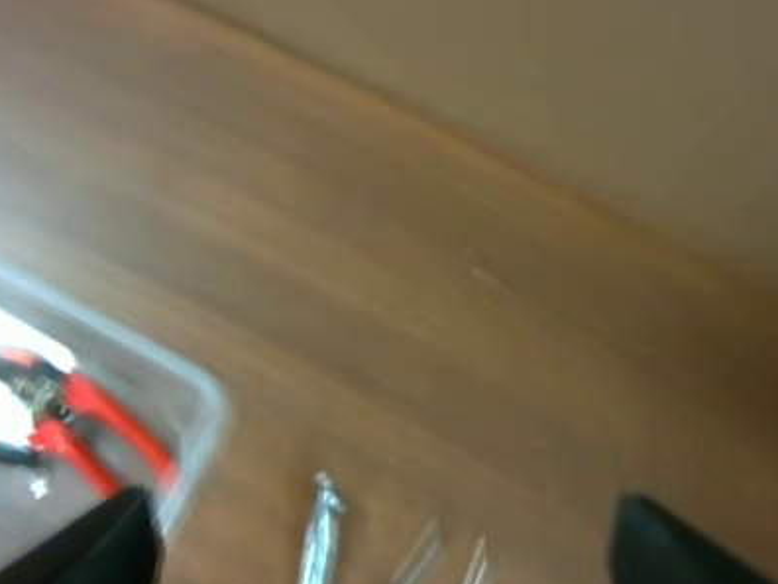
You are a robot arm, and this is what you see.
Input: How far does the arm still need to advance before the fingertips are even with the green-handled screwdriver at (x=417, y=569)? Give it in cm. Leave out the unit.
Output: 21.7
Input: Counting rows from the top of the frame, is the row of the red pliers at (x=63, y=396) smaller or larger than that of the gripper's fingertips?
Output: smaller
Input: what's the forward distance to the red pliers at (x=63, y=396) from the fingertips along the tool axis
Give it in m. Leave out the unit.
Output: 0.266
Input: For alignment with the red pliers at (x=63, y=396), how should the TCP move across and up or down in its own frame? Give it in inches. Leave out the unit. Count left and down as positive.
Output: [+8.1, +6.4]
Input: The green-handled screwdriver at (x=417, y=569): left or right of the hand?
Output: right
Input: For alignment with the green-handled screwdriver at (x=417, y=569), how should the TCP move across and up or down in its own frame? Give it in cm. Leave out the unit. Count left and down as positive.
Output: [-2.0, +25.6]
